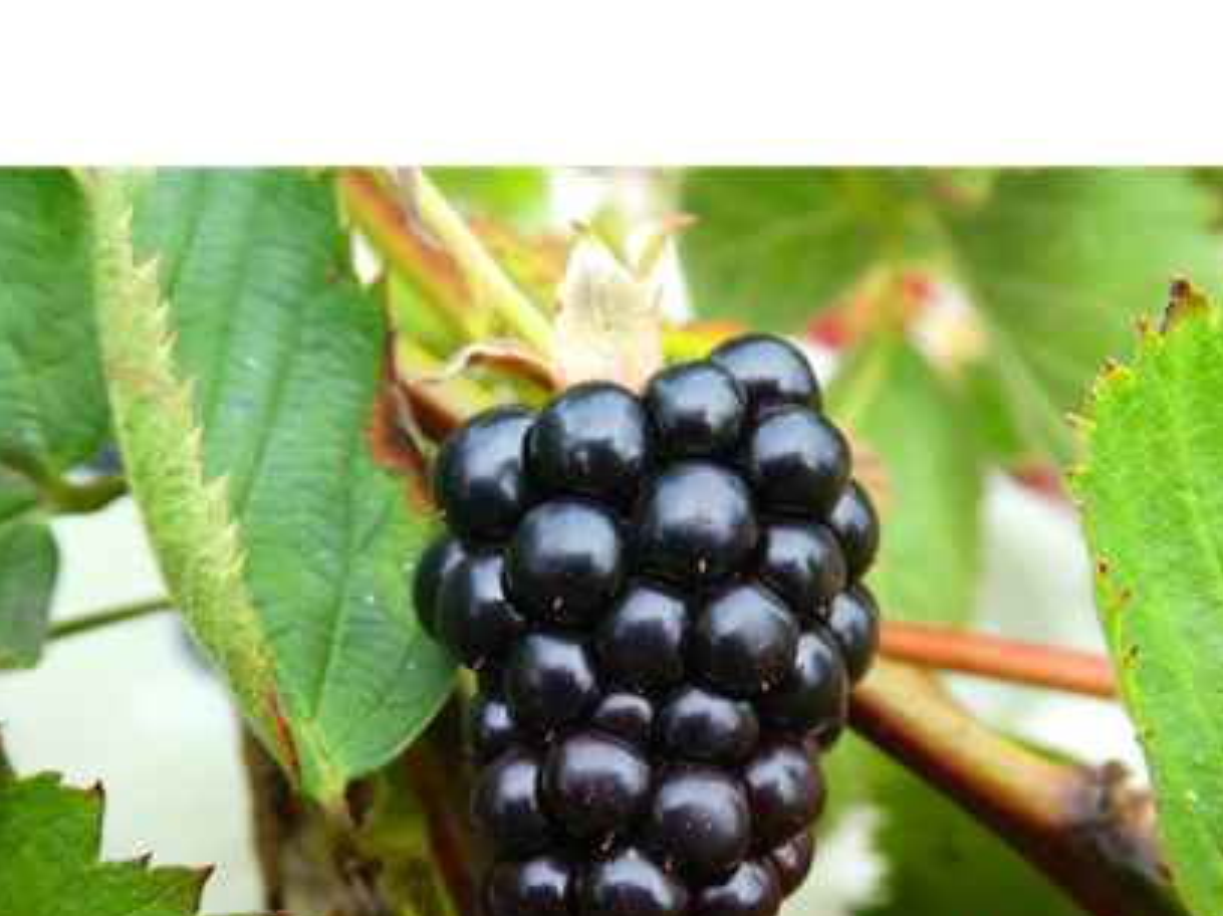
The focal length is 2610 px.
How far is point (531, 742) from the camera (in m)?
0.117
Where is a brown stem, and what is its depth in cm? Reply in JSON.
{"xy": [1037, 809], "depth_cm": 13.6}
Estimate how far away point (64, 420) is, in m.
0.140
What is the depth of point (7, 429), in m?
0.140
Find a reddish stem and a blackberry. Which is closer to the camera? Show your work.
Reddish stem: pixel (998, 658), depth ≈ 14.4 cm
Blackberry: pixel (649, 661), depth ≈ 11.4 cm
Depths: 11.4 < 14.4
Closer: blackberry
